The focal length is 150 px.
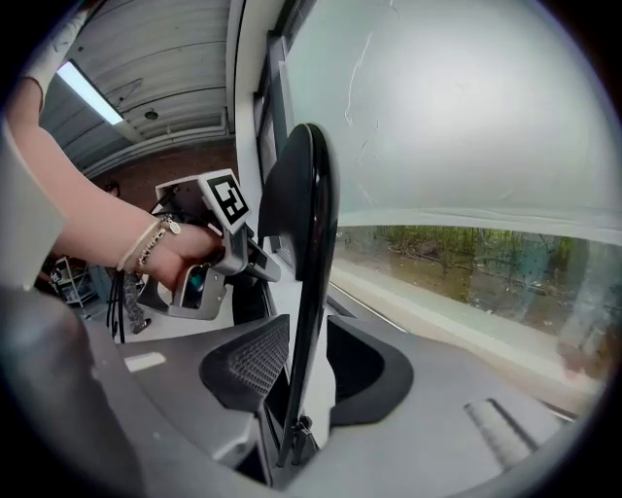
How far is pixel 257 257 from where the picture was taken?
18.7 cm

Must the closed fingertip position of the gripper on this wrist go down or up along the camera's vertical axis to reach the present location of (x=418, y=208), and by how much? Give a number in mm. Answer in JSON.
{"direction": "up", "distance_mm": 141}

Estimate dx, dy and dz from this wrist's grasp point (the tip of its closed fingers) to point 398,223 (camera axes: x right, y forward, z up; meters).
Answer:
(0.239, 0.242, 0.115)

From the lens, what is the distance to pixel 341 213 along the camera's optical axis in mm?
567

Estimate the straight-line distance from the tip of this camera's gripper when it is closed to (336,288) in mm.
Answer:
620

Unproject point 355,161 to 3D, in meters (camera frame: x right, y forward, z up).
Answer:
(0.147, 0.429, 0.275)

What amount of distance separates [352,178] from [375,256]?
0.286m

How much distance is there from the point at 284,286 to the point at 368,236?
0.608 meters

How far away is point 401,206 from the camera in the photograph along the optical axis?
0.329 m

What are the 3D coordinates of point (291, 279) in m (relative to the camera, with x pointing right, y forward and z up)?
(-0.125, 0.985, -0.222)

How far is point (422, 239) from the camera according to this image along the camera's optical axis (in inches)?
12.74

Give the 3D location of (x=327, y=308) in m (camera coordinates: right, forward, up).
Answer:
(0.076, 0.617, -0.271)

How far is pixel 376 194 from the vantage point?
15.44 inches

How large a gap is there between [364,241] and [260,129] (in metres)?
1.592

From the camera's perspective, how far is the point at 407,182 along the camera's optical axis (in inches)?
11.67

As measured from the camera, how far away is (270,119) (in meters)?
1.118

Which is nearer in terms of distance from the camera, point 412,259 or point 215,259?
point 215,259

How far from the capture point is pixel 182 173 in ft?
6.207

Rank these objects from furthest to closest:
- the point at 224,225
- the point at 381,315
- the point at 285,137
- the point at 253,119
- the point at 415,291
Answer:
1. the point at 253,119
2. the point at 285,137
3. the point at 381,315
4. the point at 415,291
5. the point at 224,225

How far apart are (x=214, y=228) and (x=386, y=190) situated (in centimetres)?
40.0

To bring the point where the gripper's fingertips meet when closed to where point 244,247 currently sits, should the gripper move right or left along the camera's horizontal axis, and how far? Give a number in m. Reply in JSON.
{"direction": "left", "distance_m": 0.064}

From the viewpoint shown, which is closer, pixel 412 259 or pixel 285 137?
pixel 412 259

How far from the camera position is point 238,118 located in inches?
50.92

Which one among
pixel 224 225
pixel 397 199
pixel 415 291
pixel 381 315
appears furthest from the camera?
pixel 381 315

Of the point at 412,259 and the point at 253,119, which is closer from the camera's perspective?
the point at 412,259

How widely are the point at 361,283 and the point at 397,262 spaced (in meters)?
0.234

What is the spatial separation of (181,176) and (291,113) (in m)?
2.406
